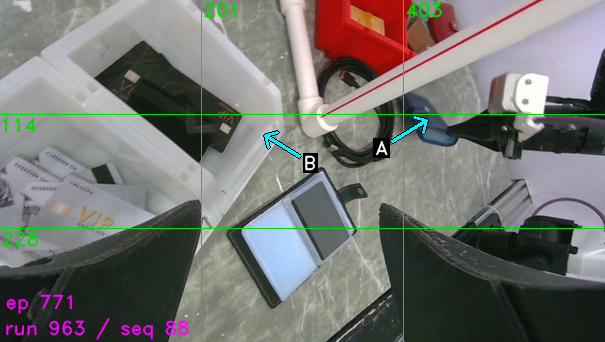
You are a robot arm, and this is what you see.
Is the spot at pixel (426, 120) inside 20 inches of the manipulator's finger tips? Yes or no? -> yes
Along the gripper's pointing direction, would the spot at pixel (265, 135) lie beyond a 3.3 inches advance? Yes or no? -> yes
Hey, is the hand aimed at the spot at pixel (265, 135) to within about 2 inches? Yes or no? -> no
